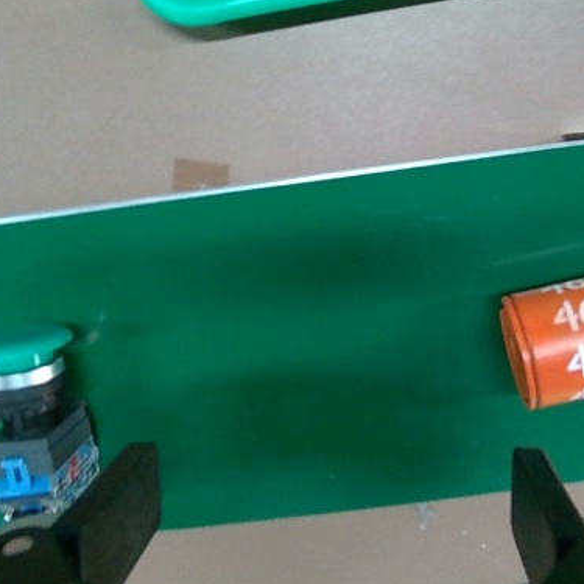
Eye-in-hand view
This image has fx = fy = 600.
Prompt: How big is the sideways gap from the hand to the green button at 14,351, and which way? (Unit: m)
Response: 0.136 metres to the left

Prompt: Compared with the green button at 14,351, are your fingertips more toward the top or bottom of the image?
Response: bottom

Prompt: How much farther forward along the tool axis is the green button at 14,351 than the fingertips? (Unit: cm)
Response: about 8.0 centimetres

